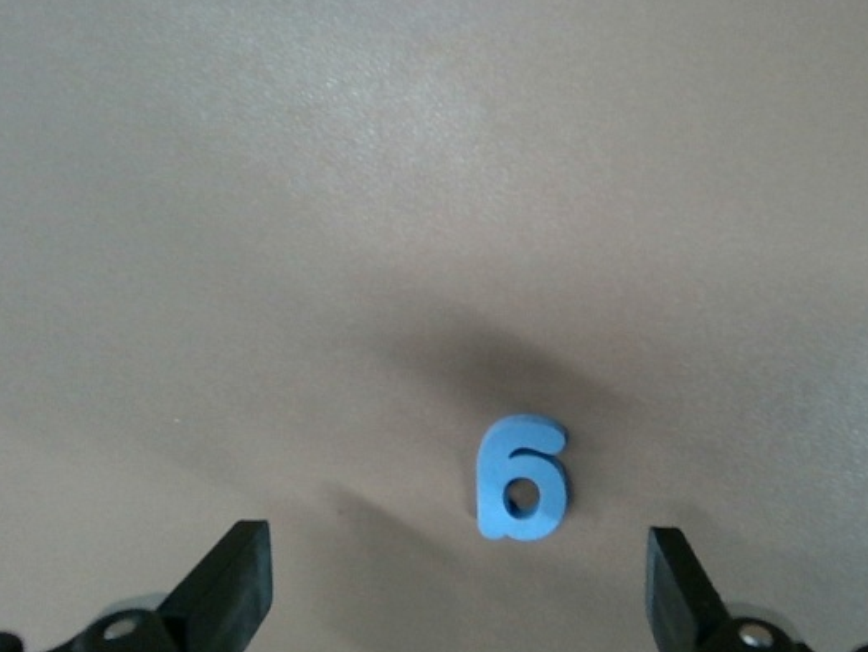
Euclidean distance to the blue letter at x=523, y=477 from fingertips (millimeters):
27
